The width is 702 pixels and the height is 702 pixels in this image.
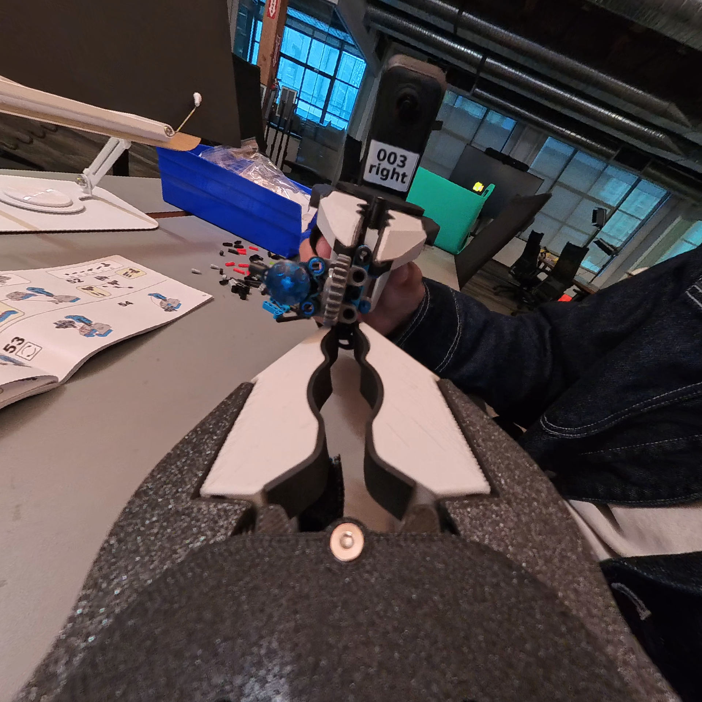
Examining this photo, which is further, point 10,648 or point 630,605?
point 630,605

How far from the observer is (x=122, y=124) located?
33.1 cm

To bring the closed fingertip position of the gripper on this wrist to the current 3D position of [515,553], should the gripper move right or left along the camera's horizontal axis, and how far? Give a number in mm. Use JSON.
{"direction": "right", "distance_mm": 30}

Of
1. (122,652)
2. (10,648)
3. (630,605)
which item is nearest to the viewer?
(122,652)

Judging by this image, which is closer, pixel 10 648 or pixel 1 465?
pixel 10 648

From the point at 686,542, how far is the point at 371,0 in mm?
7103

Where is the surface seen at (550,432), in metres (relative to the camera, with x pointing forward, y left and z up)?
(0.307, -0.208, -0.085)

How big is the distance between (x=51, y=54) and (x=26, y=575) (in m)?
0.43

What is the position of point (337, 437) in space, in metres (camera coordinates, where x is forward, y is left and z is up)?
(0.264, 0.012, -0.077)

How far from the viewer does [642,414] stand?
10.26 inches

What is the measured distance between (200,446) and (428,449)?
0.06 m

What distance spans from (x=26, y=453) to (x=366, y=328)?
0.21 m

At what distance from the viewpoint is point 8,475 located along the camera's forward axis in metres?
0.16

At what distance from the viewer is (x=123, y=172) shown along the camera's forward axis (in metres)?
1.92

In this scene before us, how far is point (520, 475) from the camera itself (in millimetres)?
67

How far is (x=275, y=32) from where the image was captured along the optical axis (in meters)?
3.23

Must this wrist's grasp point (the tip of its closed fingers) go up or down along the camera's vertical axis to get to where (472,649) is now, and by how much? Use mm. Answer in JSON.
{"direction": "down", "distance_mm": 55}

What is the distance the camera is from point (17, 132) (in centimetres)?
211.8

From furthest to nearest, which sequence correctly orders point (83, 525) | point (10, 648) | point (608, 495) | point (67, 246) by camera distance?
1. point (67, 246)
2. point (608, 495)
3. point (83, 525)
4. point (10, 648)

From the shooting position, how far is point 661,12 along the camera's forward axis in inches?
89.43

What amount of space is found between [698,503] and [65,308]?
20.98 inches

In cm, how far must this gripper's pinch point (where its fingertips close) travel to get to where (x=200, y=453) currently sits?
9.7

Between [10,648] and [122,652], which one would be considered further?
[10,648]

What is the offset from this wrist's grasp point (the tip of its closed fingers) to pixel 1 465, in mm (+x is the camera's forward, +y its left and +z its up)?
(8, 191, -77)

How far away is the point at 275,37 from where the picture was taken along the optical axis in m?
3.27

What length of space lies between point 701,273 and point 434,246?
1203mm

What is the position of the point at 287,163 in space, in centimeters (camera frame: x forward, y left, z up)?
(233.8, 50.1, 149.1)
